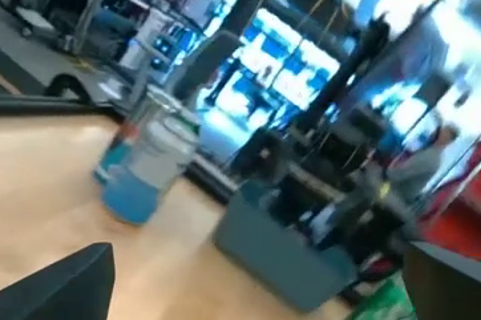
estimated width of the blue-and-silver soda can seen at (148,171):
6.1 centimetres
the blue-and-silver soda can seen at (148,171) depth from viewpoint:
47.9 centimetres
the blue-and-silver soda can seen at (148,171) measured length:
15.8 centimetres
